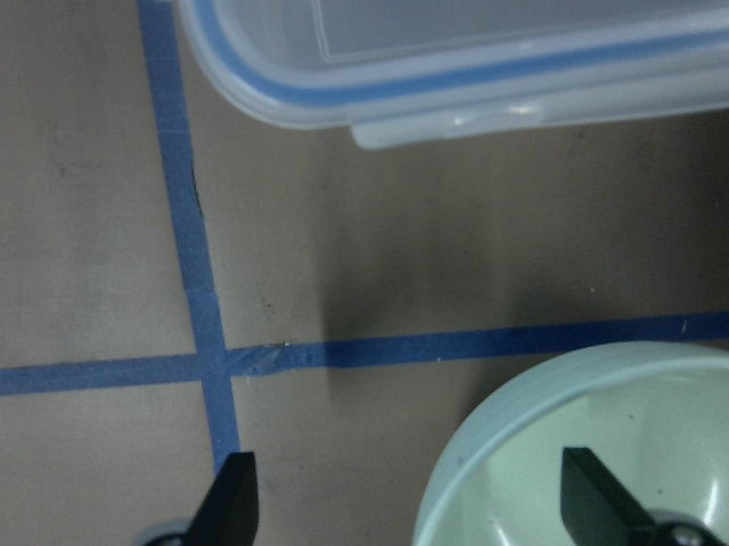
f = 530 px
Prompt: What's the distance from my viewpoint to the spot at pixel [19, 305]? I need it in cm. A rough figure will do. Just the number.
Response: 17

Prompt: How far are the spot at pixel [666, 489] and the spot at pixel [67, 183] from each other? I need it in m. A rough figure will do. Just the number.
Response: 0.23

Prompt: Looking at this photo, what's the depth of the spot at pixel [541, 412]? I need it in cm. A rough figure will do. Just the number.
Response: 17

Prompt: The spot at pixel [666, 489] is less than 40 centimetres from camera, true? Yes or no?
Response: Yes

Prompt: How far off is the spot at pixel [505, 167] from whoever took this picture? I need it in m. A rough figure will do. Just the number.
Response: 0.17

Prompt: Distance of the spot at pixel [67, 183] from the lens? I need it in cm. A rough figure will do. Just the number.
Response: 17

